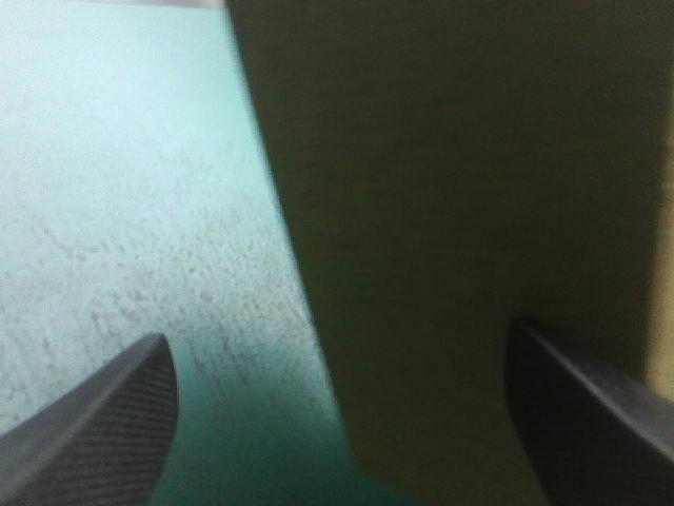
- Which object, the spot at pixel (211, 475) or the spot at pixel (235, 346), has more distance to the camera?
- The spot at pixel (235, 346).
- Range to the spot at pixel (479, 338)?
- 13.2 centimeters.
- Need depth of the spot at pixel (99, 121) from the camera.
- 45.3 centimeters.
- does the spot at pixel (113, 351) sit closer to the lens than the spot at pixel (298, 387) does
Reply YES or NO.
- YES.
